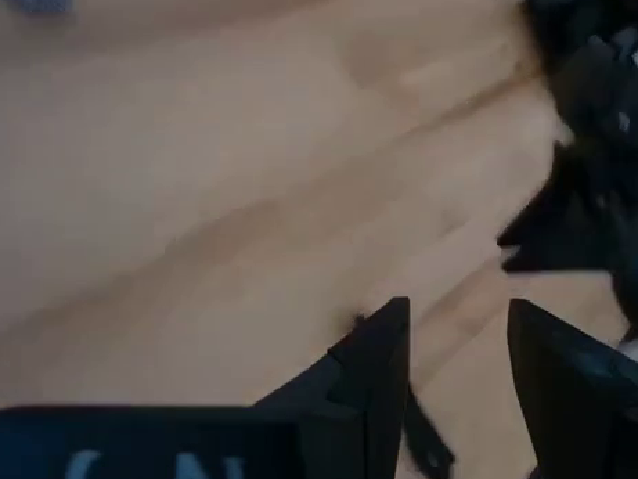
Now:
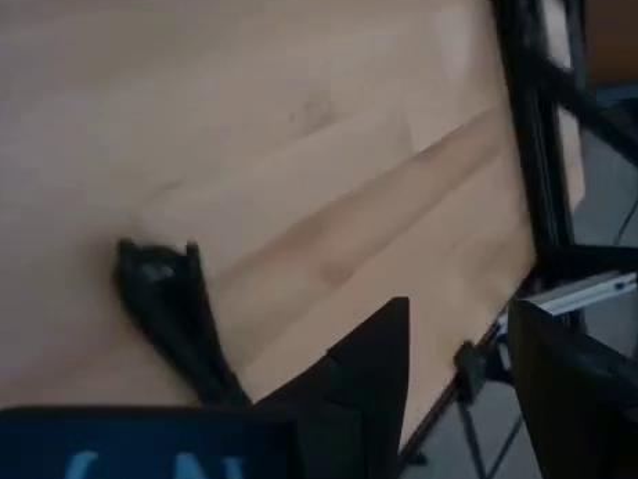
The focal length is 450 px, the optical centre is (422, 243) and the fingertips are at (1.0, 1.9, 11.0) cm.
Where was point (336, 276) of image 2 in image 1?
[474, 330]
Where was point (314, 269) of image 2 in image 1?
[461, 325]
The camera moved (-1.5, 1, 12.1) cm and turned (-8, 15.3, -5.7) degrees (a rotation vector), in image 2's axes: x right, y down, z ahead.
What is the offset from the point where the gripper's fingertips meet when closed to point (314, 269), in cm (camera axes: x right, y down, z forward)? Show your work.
In image 1: (461, 325)
Lens distortion: too large to triangulate
Estimated depth ≈ 27.4 cm
Right of the camera = (x − centre x) × depth ÷ focal length = (314 − 422) × 27.4 ÷ 450 = -6.6 cm
Down from the camera = (y − centre y) × depth ÷ focal length = (269 − 243) × 27.4 ÷ 450 = 1.6 cm
From the fingertips = (right, down, depth) − fingertips = (-6.6, 1.6, 27.4) − (1.0, 1.9, 11.0) = (-7.6, -0.3, 16.4) cm
Between the fingers? no
